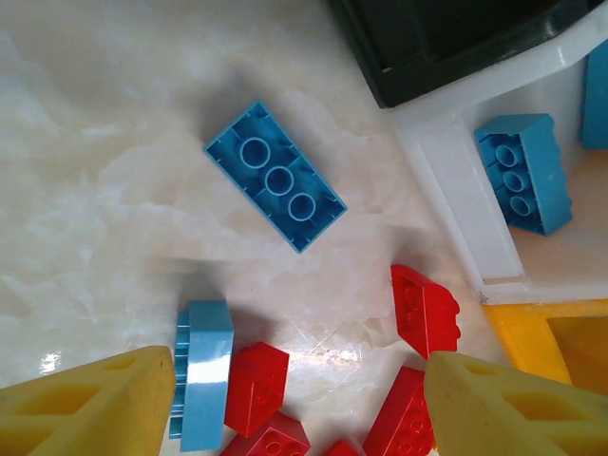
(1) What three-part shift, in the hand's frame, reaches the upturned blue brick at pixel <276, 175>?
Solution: Estimate: 11 mm to the left, 21 mm up and 91 mm forward.
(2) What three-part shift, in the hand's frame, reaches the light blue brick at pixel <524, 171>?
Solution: Estimate: 118 mm to the right, 15 mm up and 120 mm forward.
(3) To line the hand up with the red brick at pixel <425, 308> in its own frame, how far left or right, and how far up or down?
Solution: Aligning the claw with the red brick at pixel <425, 308> in the gripper's frame takes 65 mm to the right and 49 mm down.
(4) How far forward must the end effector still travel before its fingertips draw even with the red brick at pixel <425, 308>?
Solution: Something like 88 mm.
